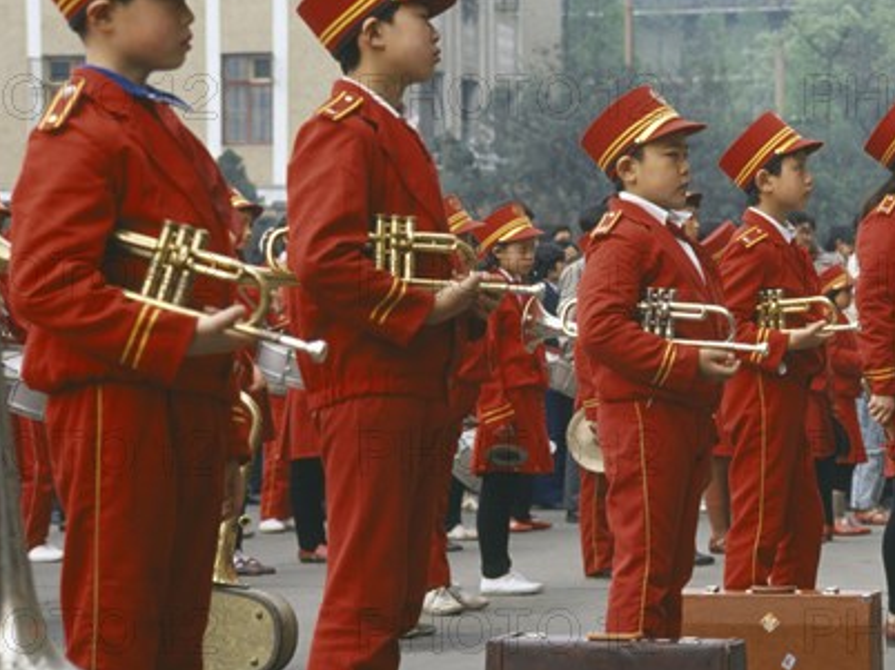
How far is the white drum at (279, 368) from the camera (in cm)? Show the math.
Endpoints: (266, 342), (284, 395)
Physical size ≈ 27.2 cm
Size in the image = √((284 - 266)² + (395 - 342)²) = 56 px
Focal length ≈ 2900 px
Depth = focal length × physical size / size in the image = 2900 × 27.2 / 56 = 1408.6 cm
